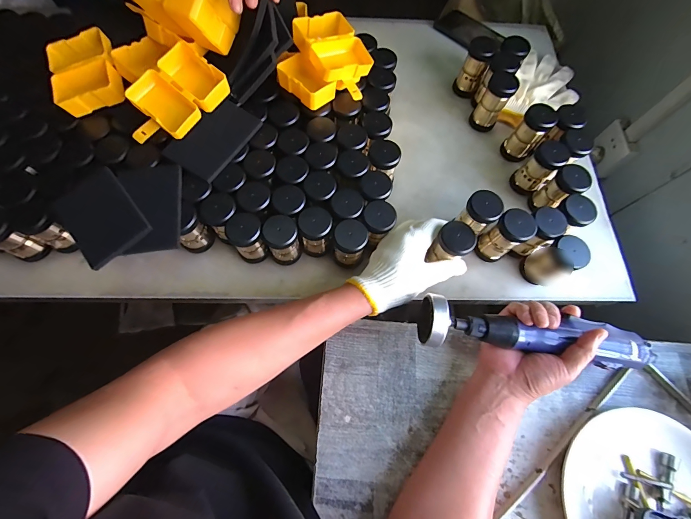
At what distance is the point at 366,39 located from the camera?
53.3 centimetres

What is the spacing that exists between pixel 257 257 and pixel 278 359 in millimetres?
156

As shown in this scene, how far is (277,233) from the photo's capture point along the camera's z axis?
0.398m

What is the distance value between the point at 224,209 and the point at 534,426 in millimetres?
487

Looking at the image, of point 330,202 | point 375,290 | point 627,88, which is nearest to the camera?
point 375,290

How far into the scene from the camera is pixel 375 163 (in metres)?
0.454

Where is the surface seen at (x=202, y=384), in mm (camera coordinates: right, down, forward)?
(-143, 125, 314)

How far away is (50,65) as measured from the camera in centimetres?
43.8

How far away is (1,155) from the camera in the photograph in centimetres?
42.9

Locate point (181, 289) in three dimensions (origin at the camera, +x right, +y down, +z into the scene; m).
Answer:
(-0.237, 0.044, 0.453)

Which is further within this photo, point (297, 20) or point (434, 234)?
point (297, 20)

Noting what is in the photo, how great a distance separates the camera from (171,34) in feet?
1.464

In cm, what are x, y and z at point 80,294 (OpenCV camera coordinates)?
(-36.8, 4.8, 43.6)

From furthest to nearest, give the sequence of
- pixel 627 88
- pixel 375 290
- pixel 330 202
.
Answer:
pixel 627 88 > pixel 330 202 > pixel 375 290

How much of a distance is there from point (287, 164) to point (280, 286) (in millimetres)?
173

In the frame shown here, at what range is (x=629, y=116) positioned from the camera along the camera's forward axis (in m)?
0.614

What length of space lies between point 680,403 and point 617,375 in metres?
0.085

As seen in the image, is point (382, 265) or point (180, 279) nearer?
point (382, 265)

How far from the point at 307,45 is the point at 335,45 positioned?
0.041 m

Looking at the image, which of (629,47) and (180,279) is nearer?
(180,279)

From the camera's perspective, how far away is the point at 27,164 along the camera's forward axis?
16.82 inches

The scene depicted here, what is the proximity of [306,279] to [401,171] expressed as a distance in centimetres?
24.3

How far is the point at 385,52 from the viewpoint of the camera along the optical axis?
525mm
